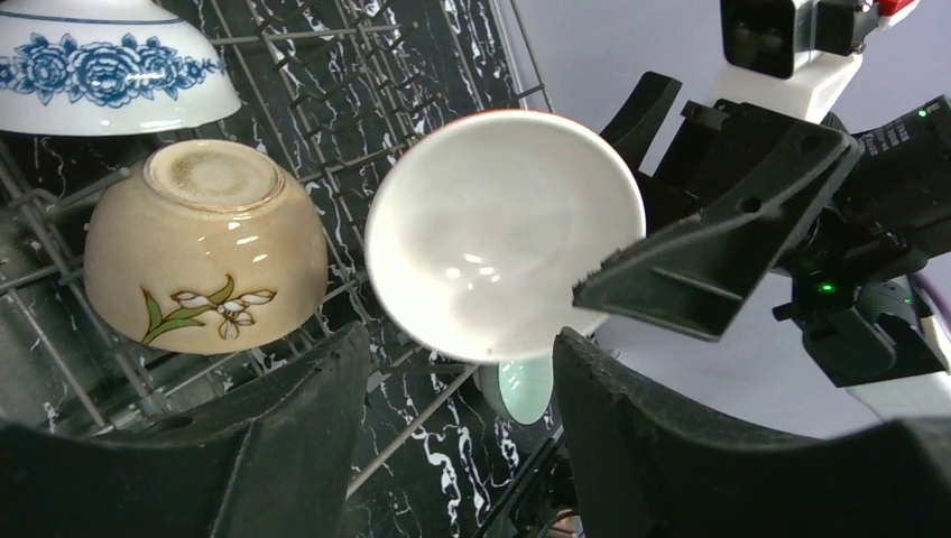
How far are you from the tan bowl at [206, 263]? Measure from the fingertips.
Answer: I'd put it at 125 millimeters.
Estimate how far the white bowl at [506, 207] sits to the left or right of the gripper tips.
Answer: My estimate is 20 millimeters right.
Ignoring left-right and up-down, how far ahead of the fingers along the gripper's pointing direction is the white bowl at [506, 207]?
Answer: 82 millimeters more.
